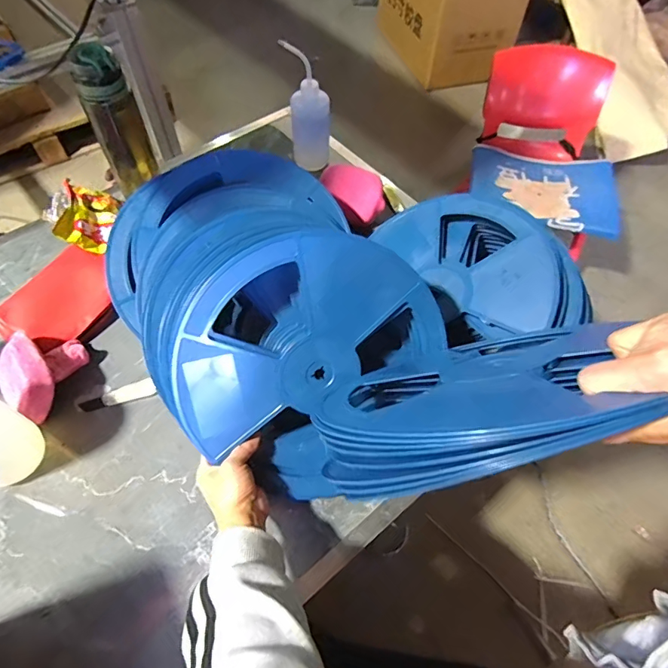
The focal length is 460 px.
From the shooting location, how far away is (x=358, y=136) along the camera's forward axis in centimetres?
177.7

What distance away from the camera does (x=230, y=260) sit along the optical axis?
21.53 inches

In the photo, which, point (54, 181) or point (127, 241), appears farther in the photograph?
point (54, 181)

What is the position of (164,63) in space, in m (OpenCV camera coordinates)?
(-0.724, -1.156, 1.981)

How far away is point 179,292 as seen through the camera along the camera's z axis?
0.568 meters

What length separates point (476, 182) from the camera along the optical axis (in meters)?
1.193

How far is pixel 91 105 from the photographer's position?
70.4cm

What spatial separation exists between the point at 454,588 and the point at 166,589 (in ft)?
2.118

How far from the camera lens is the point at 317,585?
554 mm

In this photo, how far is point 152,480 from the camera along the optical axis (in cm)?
61.2

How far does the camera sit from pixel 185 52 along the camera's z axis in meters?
2.012

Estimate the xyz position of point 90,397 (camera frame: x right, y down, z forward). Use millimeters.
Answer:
(-351, 92, 668)

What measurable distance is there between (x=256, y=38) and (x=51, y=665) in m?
2.422

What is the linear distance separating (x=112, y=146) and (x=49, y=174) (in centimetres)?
114.1

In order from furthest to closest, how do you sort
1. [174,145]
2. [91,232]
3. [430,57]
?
1. [430,57]
2. [174,145]
3. [91,232]

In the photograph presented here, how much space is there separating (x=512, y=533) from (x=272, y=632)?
796mm

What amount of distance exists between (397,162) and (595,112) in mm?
661

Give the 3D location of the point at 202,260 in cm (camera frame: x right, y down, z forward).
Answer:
(-16.3, -9.1, 57.3)

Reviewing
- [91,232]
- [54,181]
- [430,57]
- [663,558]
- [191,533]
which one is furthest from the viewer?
[430,57]

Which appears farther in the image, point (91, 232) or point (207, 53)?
point (207, 53)

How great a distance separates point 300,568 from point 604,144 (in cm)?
177.7

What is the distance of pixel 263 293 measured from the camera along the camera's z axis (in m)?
0.562

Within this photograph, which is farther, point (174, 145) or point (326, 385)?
point (174, 145)
